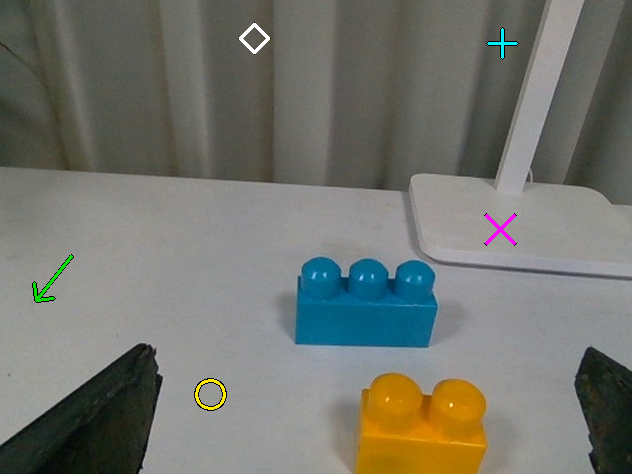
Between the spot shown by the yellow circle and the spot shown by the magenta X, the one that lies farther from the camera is the spot shown by the magenta X.
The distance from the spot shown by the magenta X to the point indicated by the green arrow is 40.4 cm.
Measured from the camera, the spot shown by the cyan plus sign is 57.0 cm away.
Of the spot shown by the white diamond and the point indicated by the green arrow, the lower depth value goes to the point indicated by the green arrow.
